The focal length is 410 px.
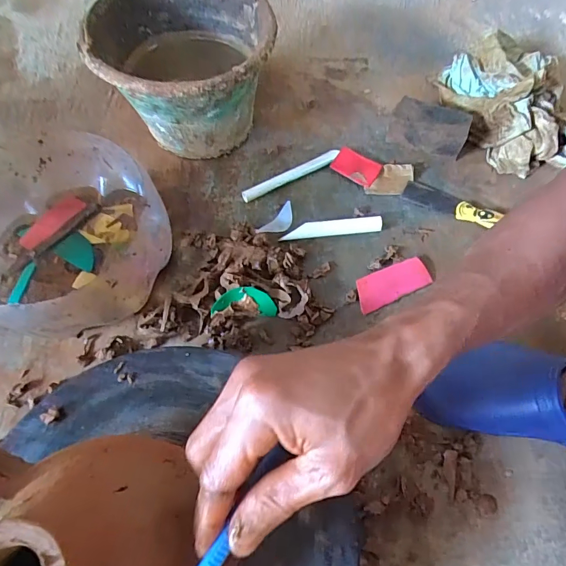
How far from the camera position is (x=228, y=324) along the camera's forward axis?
0.524m

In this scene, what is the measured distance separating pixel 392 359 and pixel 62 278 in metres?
0.485

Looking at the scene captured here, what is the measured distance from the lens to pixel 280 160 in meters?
0.660

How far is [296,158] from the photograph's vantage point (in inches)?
25.95

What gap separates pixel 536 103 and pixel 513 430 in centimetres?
50.3

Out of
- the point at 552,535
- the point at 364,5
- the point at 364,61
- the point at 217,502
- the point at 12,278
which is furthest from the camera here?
the point at 364,5

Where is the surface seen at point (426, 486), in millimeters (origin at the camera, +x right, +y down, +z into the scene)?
(159, 226, 436)

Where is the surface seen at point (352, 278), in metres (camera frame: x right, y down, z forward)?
(0.098, -0.006, 0.561)

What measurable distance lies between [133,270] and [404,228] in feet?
1.225

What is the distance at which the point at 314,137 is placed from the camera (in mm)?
677

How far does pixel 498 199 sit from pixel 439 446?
14.90 inches

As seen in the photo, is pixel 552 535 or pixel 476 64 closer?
pixel 552 535

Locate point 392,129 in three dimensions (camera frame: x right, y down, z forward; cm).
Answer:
(17.3, -24.0, 63.1)

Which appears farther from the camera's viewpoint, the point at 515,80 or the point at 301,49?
the point at 301,49

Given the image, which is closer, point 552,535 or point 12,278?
point 552,535

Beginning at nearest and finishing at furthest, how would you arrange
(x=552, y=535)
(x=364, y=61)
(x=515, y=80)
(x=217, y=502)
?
1. (x=217, y=502)
2. (x=552, y=535)
3. (x=515, y=80)
4. (x=364, y=61)

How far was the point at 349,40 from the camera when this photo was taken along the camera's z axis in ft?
2.578

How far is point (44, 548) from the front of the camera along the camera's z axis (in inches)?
7.33

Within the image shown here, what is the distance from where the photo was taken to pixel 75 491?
0.225m

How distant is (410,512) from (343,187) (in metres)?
0.448

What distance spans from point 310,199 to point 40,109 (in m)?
0.514

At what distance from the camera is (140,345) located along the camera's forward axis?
522mm

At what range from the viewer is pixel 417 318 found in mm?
238
